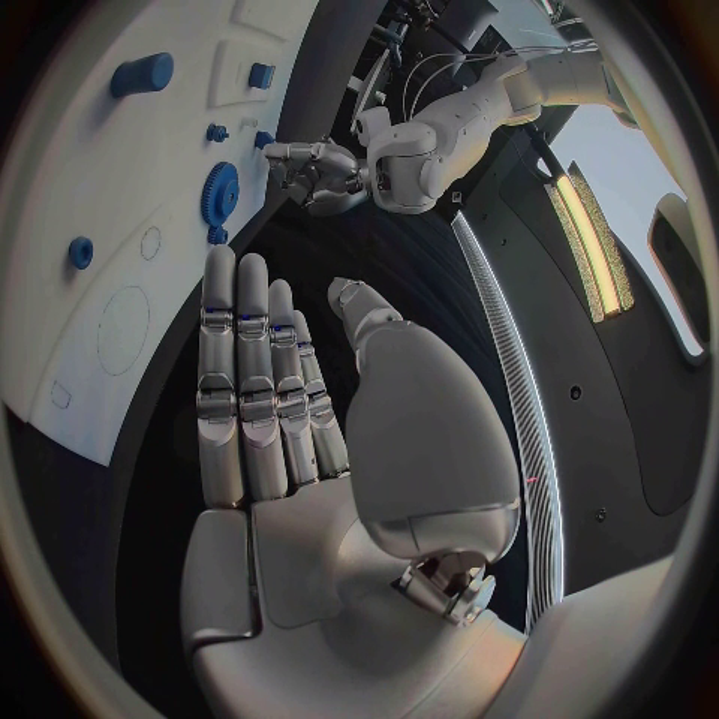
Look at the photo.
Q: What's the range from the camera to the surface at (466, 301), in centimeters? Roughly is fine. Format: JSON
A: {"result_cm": 144}
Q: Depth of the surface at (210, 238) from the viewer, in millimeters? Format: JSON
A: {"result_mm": 198}
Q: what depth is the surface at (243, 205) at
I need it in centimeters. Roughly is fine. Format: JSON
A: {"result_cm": 26}
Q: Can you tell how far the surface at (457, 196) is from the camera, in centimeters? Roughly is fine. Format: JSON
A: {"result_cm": 207}
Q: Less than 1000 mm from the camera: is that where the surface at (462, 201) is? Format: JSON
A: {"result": false}
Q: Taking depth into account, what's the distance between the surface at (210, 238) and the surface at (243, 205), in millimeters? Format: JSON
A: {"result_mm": 93}
